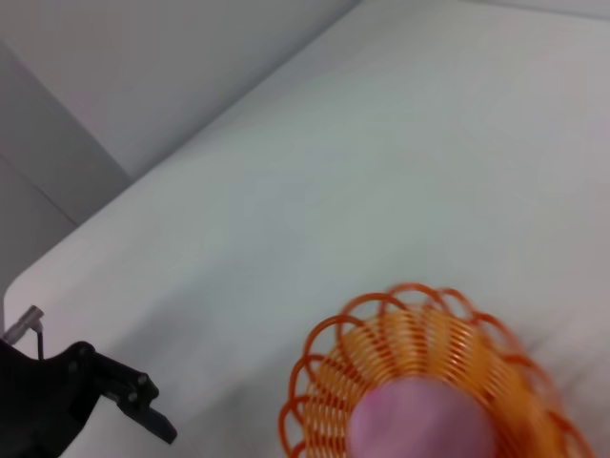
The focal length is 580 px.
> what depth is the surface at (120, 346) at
0.502 m
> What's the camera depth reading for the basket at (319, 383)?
0.319 m
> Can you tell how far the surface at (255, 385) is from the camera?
0.391 m
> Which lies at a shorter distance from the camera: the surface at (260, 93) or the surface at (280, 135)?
the surface at (280, 135)
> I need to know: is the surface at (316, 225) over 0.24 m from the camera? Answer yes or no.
yes
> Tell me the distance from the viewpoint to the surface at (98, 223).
0.714 m
